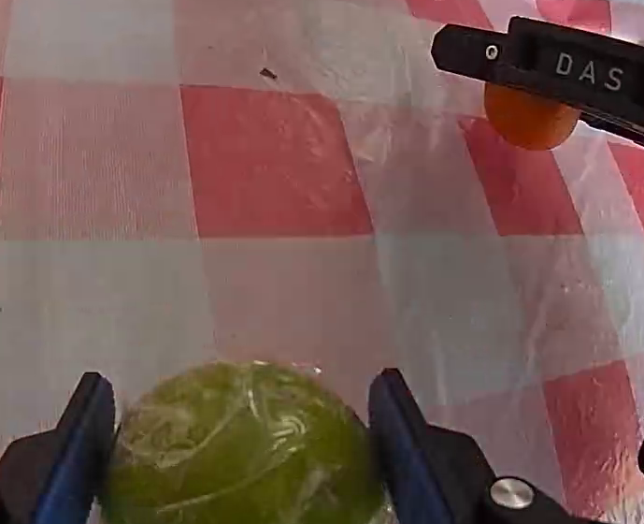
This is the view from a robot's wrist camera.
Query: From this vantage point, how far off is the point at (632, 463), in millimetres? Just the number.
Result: 199
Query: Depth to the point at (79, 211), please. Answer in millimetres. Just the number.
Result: 146
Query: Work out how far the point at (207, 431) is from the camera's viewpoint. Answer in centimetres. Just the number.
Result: 9.2
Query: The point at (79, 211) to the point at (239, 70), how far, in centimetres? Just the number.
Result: 7.8
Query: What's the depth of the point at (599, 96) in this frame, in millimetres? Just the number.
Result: 132
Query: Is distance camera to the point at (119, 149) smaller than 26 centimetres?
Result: Yes.
